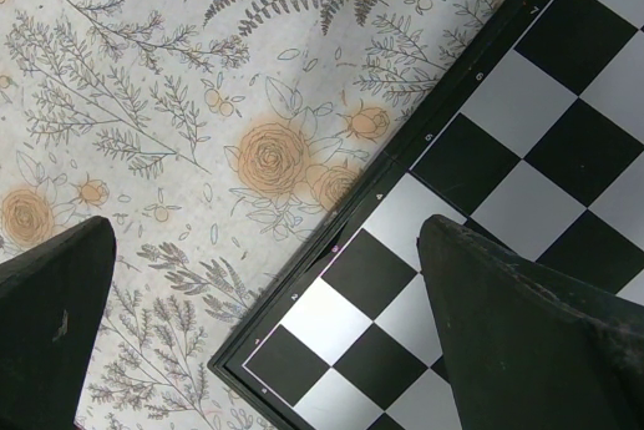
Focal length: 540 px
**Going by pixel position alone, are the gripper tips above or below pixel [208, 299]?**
above

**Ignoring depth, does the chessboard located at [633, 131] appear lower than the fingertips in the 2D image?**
no

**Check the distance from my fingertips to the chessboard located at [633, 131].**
approx. 181 millimeters

